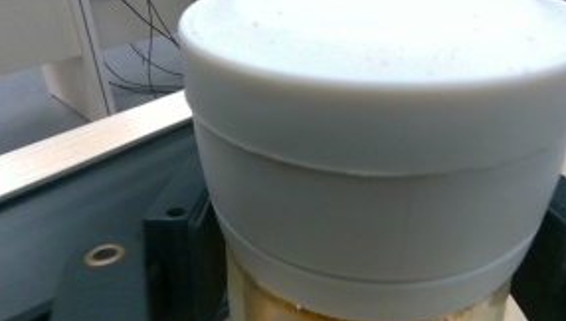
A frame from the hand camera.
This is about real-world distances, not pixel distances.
Can you estimate how far point (54, 107) is from point (86, 193)? Don't use digits. one hundred eighty-five centimetres
What's the range from the camera to point (54, 107)? Don't use digits. one hundred ninety-seven centimetres
point (123, 141) further from lens than point (468, 203) yes
Point (34, 80) and point (468, 203): distance? Don't use digits. two hundred fifty-four centimetres
Who's farther from the camera here, point (34, 80) or point (68, 185)? point (34, 80)
Point (123, 141) and point (68, 185): distance? Don't use digits. eight centimetres
